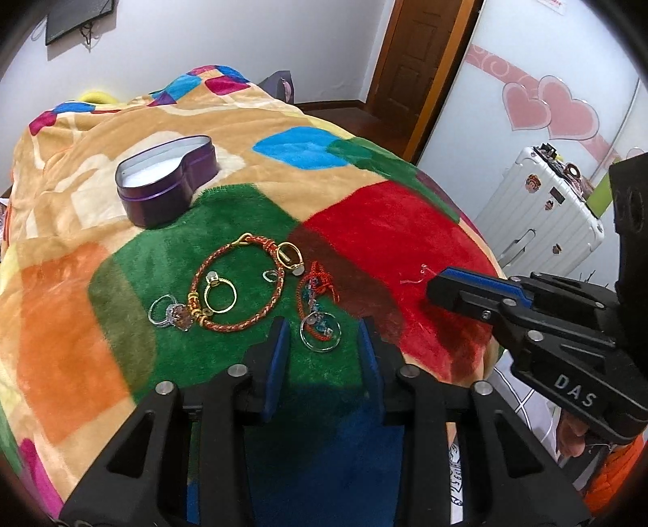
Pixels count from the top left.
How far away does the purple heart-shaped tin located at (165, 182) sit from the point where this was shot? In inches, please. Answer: Approx. 5.5 in.
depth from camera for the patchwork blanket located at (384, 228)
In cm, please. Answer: Approx. 17.9 cm.
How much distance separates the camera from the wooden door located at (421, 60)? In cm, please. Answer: Approx. 125.0 cm.
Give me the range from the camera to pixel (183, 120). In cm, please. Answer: Approx. 25.8 cm.
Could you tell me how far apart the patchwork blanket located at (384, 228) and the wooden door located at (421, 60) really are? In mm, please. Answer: Approx. 1893 mm.
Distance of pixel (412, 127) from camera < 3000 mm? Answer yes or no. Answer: Yes.
